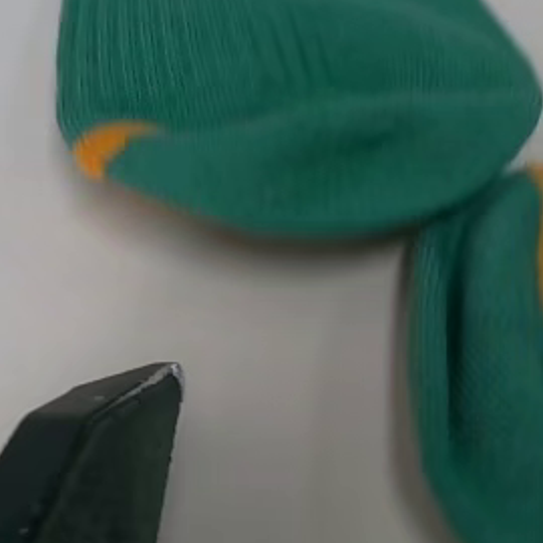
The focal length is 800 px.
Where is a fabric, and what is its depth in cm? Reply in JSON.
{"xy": [282, 61], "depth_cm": 12.1}
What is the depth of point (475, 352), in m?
0.103
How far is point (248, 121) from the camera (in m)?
0.113
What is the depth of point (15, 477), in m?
0.067
